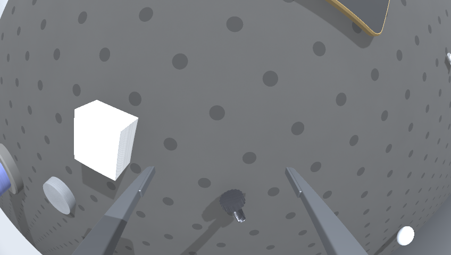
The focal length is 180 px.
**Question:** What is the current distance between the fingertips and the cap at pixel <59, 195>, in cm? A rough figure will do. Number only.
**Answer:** 19

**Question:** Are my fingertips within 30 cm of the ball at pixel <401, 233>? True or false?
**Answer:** False

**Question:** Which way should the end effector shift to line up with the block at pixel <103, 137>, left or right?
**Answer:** left

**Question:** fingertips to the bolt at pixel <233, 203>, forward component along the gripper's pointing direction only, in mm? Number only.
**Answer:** 5

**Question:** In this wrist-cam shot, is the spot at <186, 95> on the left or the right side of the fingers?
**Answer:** left

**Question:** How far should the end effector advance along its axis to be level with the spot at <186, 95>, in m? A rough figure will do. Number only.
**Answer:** 0.02

